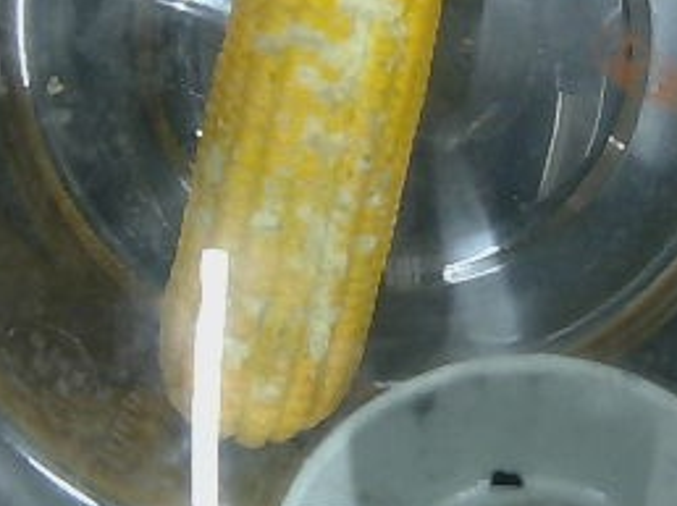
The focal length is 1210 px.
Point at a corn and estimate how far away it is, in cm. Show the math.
Position in the image: (318, 87)
Edges: (221, 57), (420, 104)
Size in pixels = √((420 − 221)² + (104 − 57)²) = 204 px
Real size ≈ 4.4 cm
Depth = focal length × real size / size in pixels = 1210 × 4.4 / 204 = 26.1 cm
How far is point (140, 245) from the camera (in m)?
0.28
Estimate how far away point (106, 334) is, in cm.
27.4
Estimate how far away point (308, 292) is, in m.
0.27
